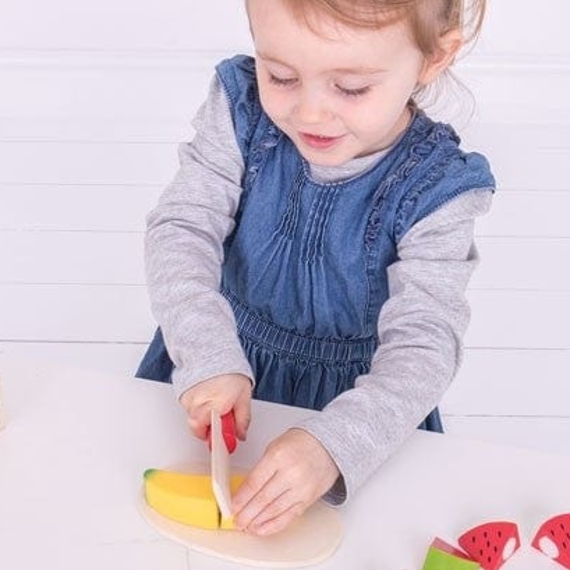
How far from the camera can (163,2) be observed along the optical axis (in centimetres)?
254

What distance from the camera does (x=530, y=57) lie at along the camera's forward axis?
2.69 m

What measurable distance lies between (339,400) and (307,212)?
30 centimetres

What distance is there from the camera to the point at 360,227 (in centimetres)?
112

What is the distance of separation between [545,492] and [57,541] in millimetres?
369

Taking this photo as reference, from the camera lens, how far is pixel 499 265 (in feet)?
7.12

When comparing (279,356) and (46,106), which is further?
(46,106)

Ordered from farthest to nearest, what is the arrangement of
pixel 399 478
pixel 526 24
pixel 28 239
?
1. pixel 526 24
2. pixel 28 239
3. pixel 399 478

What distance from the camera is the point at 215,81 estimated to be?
119 centimetres

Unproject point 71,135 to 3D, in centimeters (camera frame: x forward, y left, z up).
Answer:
(257, 50, 35)

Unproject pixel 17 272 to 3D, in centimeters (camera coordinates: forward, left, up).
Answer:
(206, 50, 2)

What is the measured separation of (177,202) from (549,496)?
0.49 m

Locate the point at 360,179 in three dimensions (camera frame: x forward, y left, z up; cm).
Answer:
(112, -8, 11)

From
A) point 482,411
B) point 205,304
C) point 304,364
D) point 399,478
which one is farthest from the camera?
point 482,411

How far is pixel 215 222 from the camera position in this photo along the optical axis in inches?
45.5

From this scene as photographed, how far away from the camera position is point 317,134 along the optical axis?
1.00 meters

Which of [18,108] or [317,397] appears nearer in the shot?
[317,397]

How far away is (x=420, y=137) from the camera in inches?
44.1

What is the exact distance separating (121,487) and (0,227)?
144 cm

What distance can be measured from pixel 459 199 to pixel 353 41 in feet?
0.70

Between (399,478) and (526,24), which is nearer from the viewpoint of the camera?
(399,478)

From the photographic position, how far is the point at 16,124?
2610 millimetres

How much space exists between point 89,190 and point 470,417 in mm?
971
